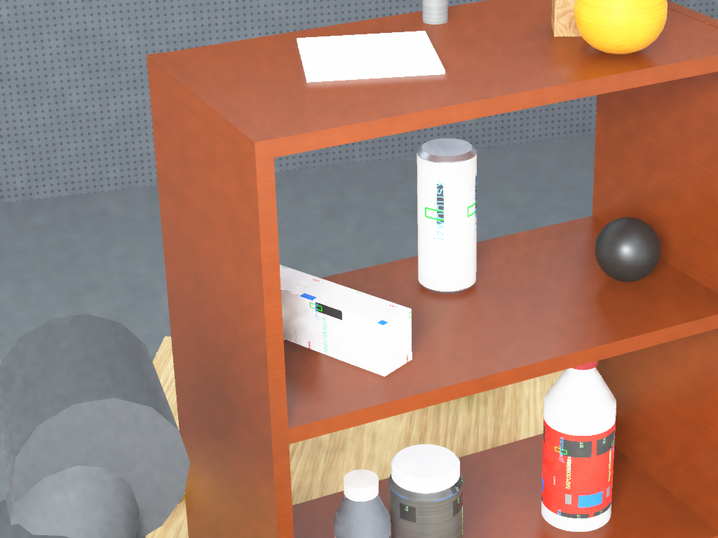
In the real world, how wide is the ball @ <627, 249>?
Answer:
Approx. 0.06 meters
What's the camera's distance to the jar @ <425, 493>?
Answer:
Approx. 1.36 meters
